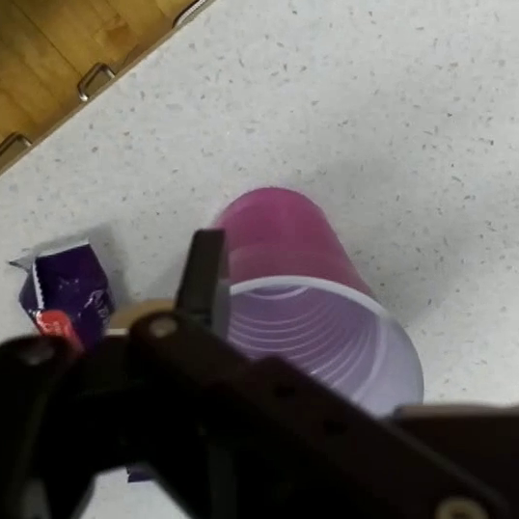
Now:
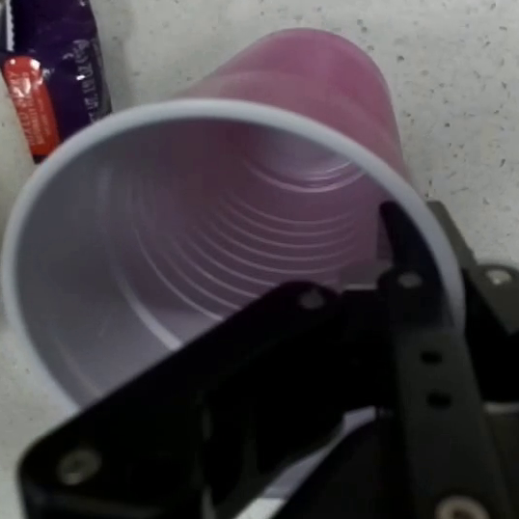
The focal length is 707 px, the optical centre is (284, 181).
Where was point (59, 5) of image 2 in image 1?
[74, 267]
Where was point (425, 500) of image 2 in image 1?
on the gripper
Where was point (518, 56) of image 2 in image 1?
[424, 227]
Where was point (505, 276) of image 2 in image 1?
on the gripper
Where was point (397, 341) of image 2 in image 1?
on the gripper
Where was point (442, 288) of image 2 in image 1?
on the gripper
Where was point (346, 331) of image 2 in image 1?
on the gripper
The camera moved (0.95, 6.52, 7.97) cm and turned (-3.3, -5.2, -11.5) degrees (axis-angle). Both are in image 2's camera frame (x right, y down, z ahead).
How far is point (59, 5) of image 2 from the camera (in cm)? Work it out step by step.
In image 1: (74, 267)
Lens distortion: small
Corrected for the turn = (74, 267) rotated by (3.3, 5.2, 11.5) degrees = (134, 189)
Disparity in y = 189 - 5 = 184 px
Pixels from centre = 189 - 181 = 8 px
Depth = (focal length × move down - pixels from centre × move ahead) / disparity = (707 × 6.52 - 8 × 7.97) / 184 = (4609.64 - 63.76) / 184 = 4545.88 / 184 = 24.7 cm
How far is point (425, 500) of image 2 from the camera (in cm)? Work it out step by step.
In image 1: it moves with the camera, so can't triangulate
Depth ≈ 7.2 cm
